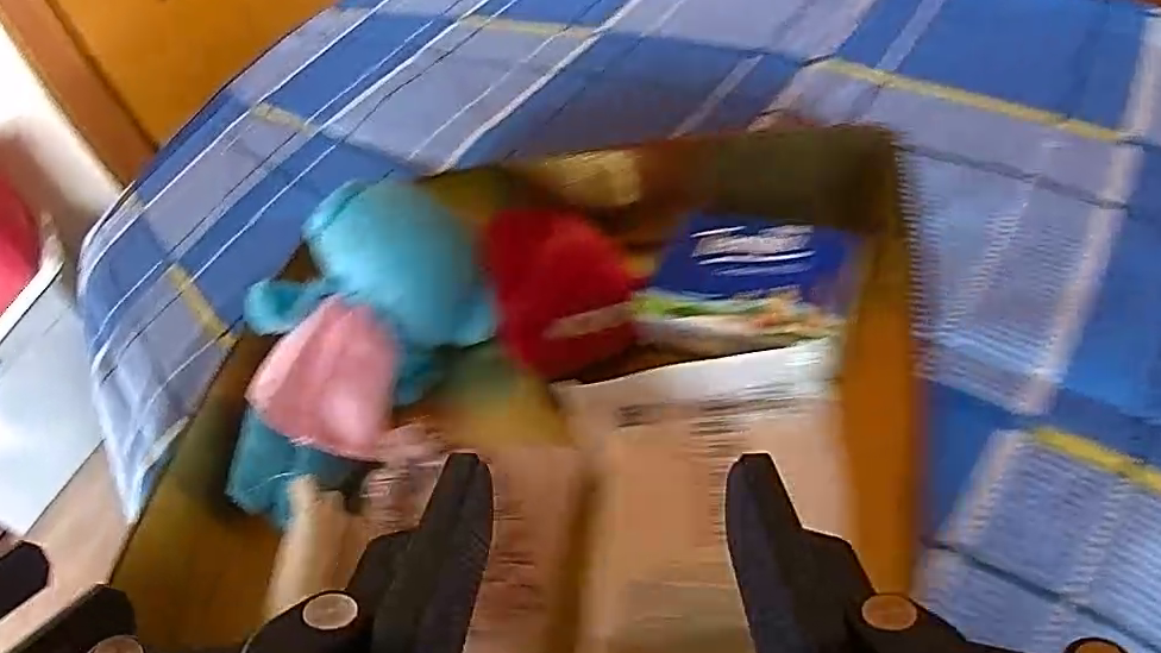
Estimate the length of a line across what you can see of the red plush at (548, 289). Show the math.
True size ≈ 5.4 cm
Endpoints: (496, 301), (630, 272)
Apparent size = √((630 − 496)² + (301 − 272)²) = 137 px
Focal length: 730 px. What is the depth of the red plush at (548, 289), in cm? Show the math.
Distance from the camera = focal length × true size ÷ apparent size = 730 × 5.4 ÷ 137 = 28.8 cm
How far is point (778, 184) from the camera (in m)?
0.273
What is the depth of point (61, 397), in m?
1.150
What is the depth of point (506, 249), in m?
0.299
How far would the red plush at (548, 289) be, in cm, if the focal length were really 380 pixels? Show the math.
Distance from the camera = focal length × true size ÷ apparent size = 380 × 5.4 ÷ 137 = 15.0 cm
